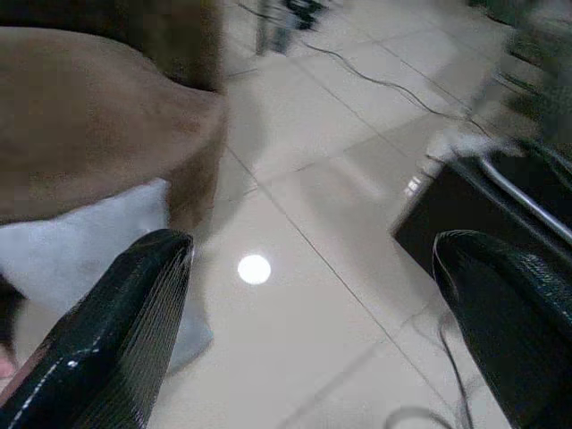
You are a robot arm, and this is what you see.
**Identify the one closer to the camera: pixel 154,87 or pixel 268,231. Return JSON.**
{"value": "pixel 154,87"}

**Is pixel 557,244 less than 40 centimeters out from the lens? Return JSON.**
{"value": false}

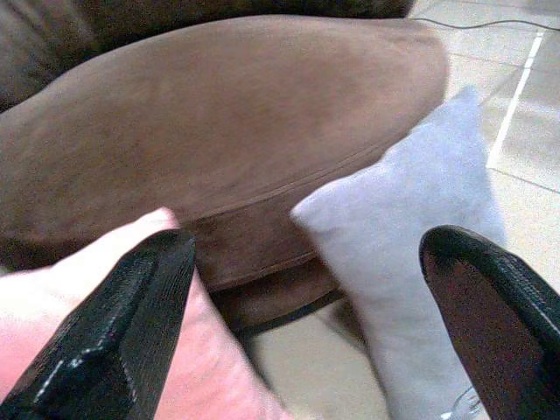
**Identify the one closer to the camera: pixel 433,293 or pixel 426,154. Return JSON.**
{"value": "pixel 433,293"}

**Is pixel 413,152 less than 60 centimeters out from the lens? Return JSON.**
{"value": true}

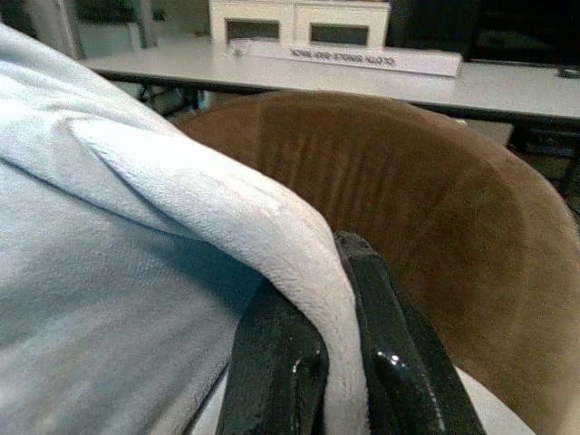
**Identify the one closer to the camera: pixel 58,370 or pixel 314,143. Return JSON.**
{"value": "pixel 58,370"}

**Is pixel 548,207 less than 30 centimeters out from the lens? Return JSON.**
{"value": false}

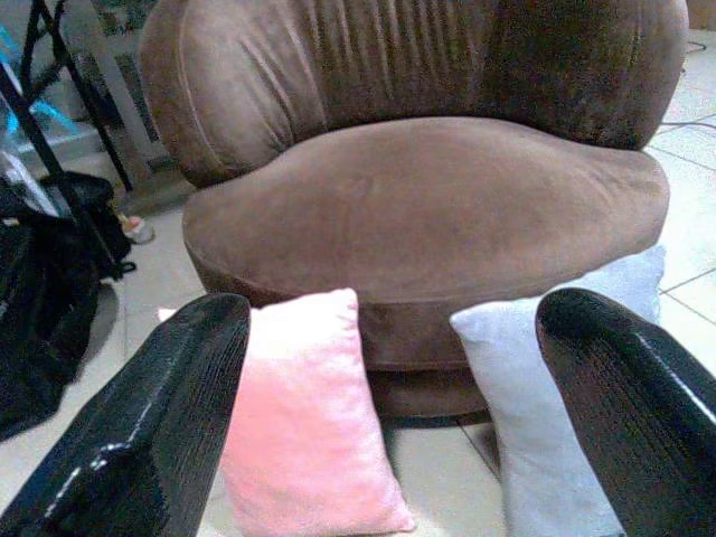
**Identify the one closer to the camera: pixel 347,120 or pixel 576,179. Return JSON.**
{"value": "pixel 576,179"}

**Is pixel 371,168 less than 50 centimeters out from the lens? Return JSON.**
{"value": false}

